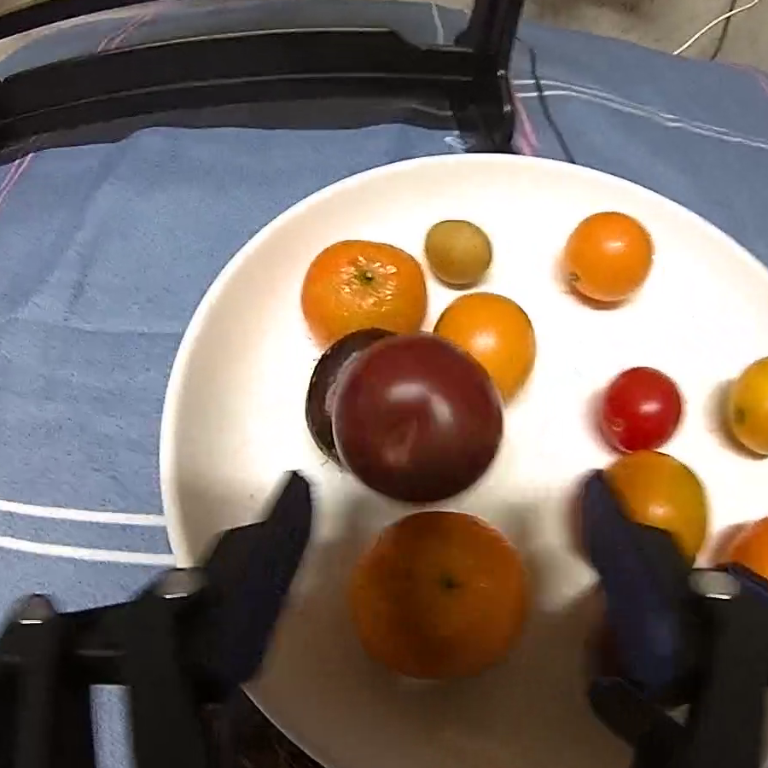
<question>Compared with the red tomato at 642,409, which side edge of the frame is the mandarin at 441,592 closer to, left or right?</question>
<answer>left</answer>
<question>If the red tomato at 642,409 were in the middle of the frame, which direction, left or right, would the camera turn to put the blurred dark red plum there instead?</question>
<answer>left</answer>
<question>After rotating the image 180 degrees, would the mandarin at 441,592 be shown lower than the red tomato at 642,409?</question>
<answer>no</answer>
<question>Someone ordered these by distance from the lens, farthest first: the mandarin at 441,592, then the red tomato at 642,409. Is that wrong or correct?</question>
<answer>wrong</answer>
